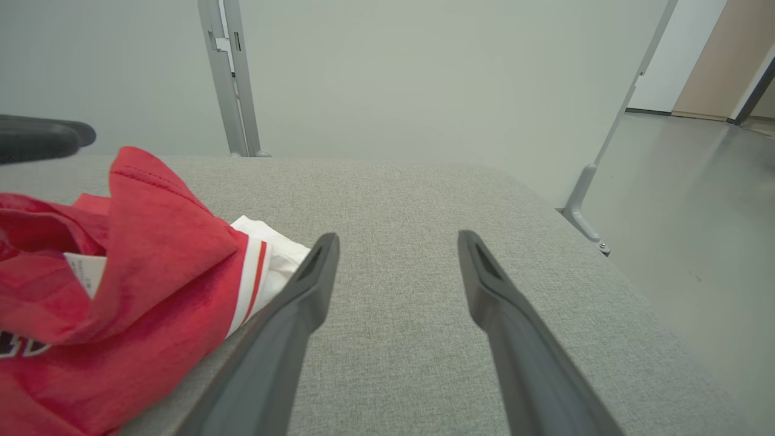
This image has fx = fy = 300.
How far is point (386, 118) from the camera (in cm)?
75.4
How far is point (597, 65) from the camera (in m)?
0.742
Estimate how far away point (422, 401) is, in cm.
18.0
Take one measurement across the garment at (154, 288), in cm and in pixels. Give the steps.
Physical size: about 13.0 cm
Opposite edges: (154, 157), (154, 402)
Apparent size = 402 - 157 = 245 px
